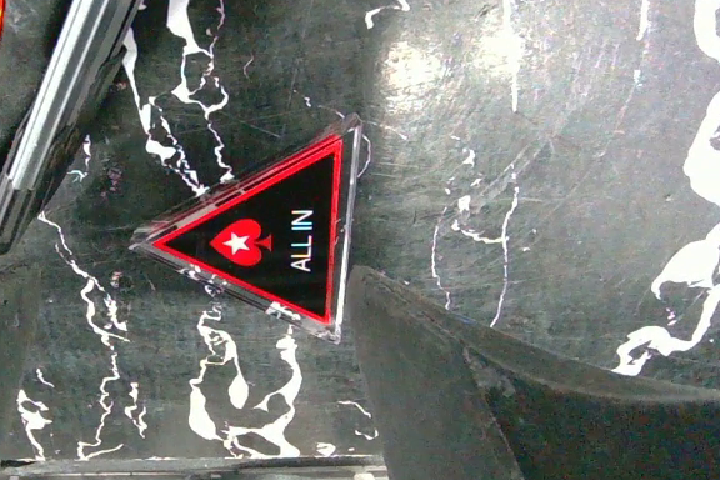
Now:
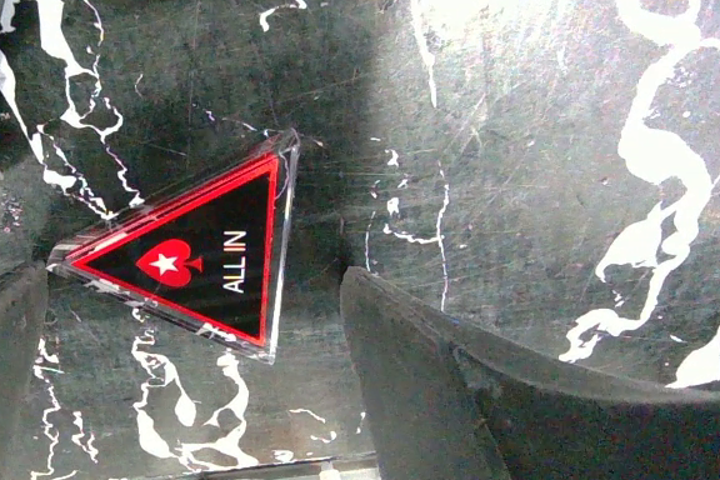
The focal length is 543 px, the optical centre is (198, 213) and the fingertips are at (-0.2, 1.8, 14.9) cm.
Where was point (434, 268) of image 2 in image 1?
[496, 268]
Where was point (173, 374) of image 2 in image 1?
[232, 353]
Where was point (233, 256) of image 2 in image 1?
[301, 235]
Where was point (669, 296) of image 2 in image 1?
out of view
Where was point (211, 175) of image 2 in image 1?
[288, 154]
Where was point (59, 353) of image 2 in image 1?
[128, 320]
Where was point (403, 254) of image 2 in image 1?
[468, 252]
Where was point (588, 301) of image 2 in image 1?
[641, 317]
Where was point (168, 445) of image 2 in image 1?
[215, 426]
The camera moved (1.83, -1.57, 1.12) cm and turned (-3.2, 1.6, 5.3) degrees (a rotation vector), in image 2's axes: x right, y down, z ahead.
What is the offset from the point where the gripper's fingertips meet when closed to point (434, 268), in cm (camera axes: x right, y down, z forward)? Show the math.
In image 1: (496, 268)
Lens distortion: small
With the camera's turn undone = (496, 268) rotated by (3.2, -1.6, -5.3) degrees = (478, 210)
Disparity in y = 210 - 268 = -58 px
Pixels from centre = 210 - 213 = -3 px
Depth = (focal length * move down - pixels from centre * move ahead) / disparity = (543 * (-1.57) - (-3) * 1.12) / (-58) = (-852.51 - (-3.36)) / (-58) = -849.15 / (-58) = 14.6 cm
Right of the camera = (x - centre x) * depth / focal length = (434 - 198) * 14.6 / 543 = 6.3 cm
Down from the camera = (y - centre y) * depth / focal length = (268 - 213) * 14.6 / 543 = 1.5 cm
Offset = (right, down, depth) - fingertips = (6.3, 1.5, 14.6) - (-0.2, 1.8, 14.9) = (6.5, -0.3, -0.3) cm
Between the fingers? no
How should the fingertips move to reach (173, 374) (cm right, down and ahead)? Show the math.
In image 1: (232, 353)
Lens distortion: small
With the camera's turn undone = (232, 353) rotated by (3.2, -1.6, -5.3) degrees = (228, 318)
Disparity in y = 318 - 374 = -56 px
Pixels from centre = 318 - 213 = 105 px
Depth = (focal length * move down - pixels from centre * move ahead) / disparity = (543 * (-1.57) - 105 * 1.12) / (-56) = (-852.51 - 117.6) / (-56) = -970.11 / (-56) = 17.3 cm
Right of the camera = (x - centre x) * depth / focal length = (173 - 198) * 17.3 / 543 = -0.8 cm
Down from the camera = (y - centre y) * depth / focal length = (374 - 213) * 17.3 / 543 = 5.1 cm
Offset = (right, down, depth) - fingertips = (-0.8, 5.1, 17.3) - (-0.2, 1.8, 14.9) = (-0.6, 3.3, 2.4) cm
Between the fingers? no
